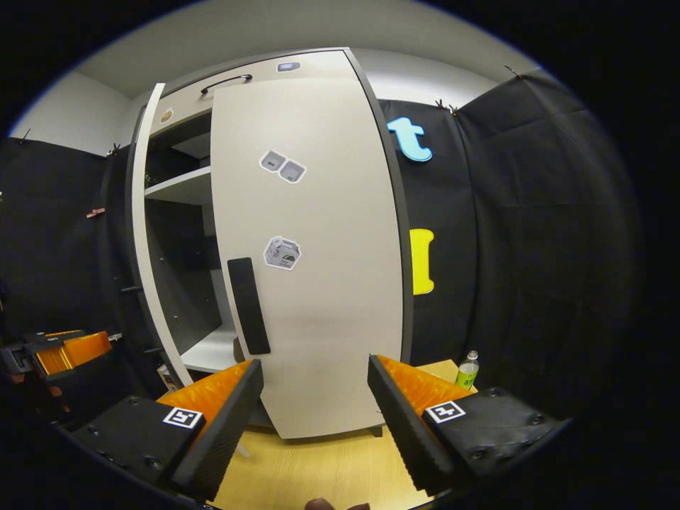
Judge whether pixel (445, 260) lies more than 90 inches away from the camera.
no
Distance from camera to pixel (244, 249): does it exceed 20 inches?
no
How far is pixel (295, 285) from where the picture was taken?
~12.4 inches
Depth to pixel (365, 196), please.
~12.5 inches
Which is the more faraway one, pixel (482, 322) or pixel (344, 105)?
pixel (482, 322)
